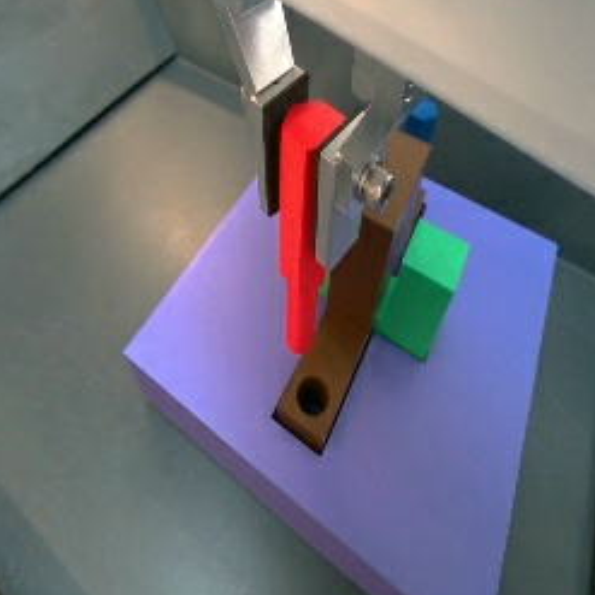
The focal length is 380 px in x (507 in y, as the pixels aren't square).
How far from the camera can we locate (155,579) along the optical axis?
0.744 ft

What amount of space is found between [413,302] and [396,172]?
5.7 centimetres

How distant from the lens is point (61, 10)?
40.7 cm

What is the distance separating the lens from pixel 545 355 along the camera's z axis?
31.3 cm

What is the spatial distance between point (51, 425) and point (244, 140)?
280 mm

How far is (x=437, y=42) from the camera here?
67 millimetres

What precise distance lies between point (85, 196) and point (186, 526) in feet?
0.883

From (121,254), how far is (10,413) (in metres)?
0.128

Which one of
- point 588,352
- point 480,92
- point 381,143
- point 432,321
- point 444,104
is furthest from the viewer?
point 444,104

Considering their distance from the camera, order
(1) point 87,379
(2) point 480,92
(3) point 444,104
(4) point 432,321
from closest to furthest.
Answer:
(2) point 480,92 < (4) point 432,321 < (1) point 87,379 < (3) point 444,104

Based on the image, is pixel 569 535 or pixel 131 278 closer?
pixel 569 535

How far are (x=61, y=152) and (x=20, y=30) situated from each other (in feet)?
0.325

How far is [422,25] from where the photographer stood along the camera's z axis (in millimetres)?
67

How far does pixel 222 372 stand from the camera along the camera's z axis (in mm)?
233

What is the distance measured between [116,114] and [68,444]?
0.301 m

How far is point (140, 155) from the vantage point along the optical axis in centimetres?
40.2

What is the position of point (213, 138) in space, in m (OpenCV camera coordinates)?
(-0.095, -0.135, 0.420)

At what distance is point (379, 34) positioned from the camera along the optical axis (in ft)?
0.241

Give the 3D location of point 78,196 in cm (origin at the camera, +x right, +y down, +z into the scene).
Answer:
(-22.1, -7.7, 37.0)

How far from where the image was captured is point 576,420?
0.288 metres

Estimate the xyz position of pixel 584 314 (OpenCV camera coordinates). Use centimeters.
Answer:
(25.1, 1.1, 33.4)

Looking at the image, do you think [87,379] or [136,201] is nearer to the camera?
[87,379]

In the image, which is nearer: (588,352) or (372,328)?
(372,328)
